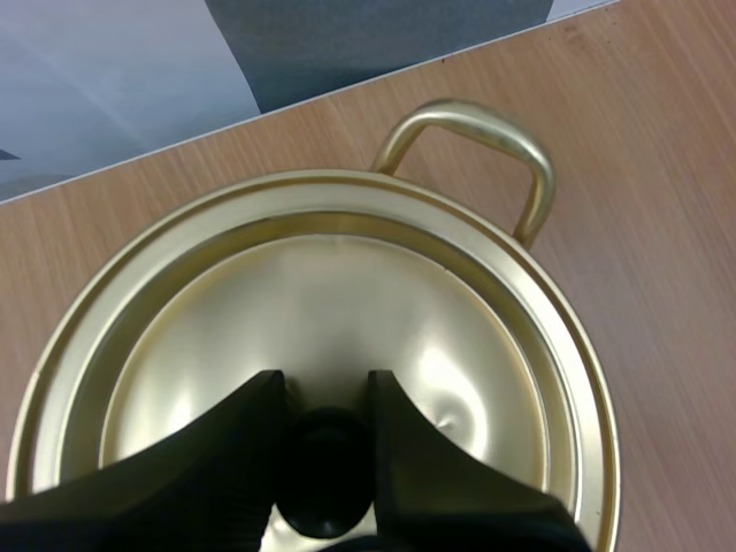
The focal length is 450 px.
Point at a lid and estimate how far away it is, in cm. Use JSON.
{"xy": [326, 276], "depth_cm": 14.3}
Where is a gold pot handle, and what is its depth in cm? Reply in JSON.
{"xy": [468, 120], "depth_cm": 12.3}
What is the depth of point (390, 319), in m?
0.14
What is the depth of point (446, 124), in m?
0.13
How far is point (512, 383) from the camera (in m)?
0.14
